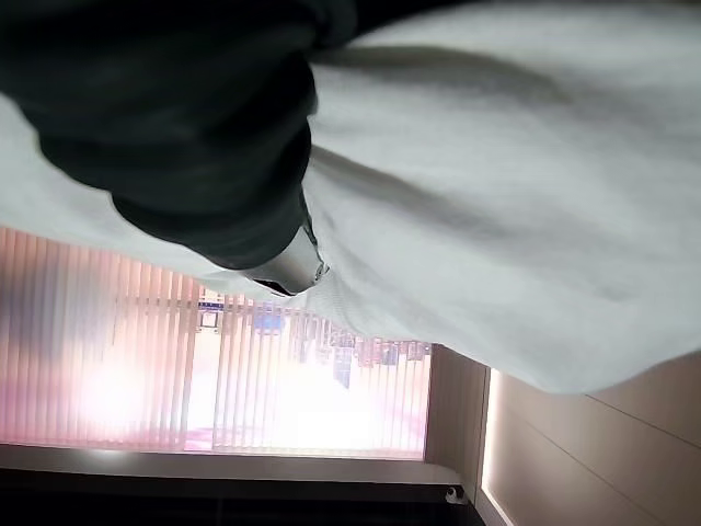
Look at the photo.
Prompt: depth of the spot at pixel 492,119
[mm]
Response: 81mm

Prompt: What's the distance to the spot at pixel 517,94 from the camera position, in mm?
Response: 76mm

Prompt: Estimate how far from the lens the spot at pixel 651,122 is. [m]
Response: 0.077m

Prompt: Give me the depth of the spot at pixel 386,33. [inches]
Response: 3.0in

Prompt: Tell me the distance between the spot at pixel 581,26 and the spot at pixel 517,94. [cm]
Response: 3.2cm

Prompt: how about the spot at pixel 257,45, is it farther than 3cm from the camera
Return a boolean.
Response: true

